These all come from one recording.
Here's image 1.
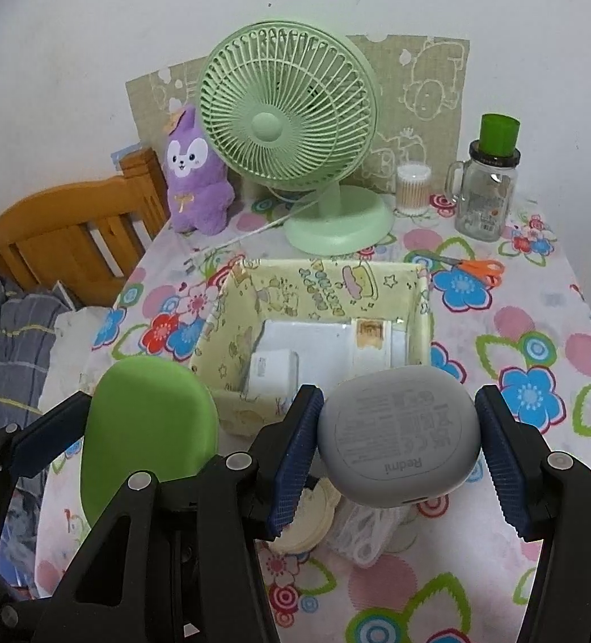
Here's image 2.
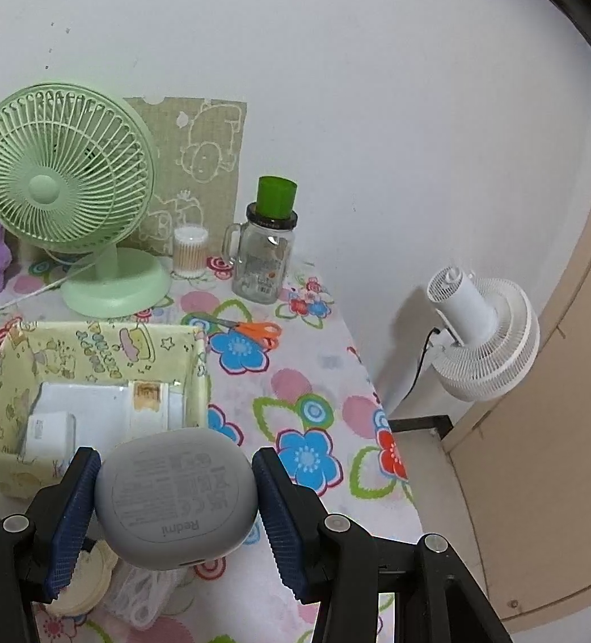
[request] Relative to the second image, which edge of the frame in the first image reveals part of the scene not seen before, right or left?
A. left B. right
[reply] A
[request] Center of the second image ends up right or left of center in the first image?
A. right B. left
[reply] A
